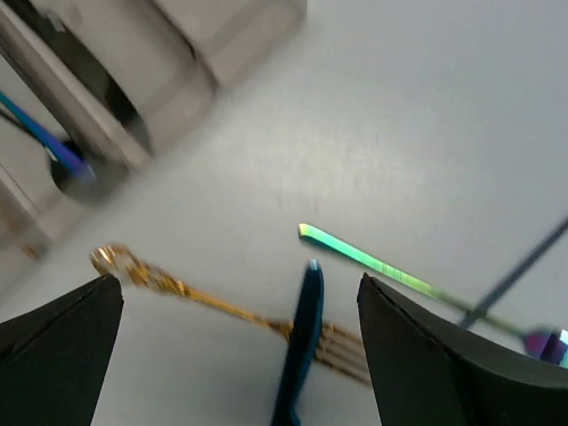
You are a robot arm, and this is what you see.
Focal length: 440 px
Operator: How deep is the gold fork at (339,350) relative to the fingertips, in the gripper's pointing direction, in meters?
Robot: 0.040 m
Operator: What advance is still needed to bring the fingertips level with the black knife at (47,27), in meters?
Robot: 0.216 m
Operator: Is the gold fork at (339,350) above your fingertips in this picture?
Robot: No
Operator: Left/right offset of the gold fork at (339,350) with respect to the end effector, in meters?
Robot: Right: 0.058 m
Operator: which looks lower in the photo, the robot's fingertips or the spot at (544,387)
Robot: The spot at (544,387)
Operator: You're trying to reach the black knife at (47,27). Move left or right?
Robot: Left
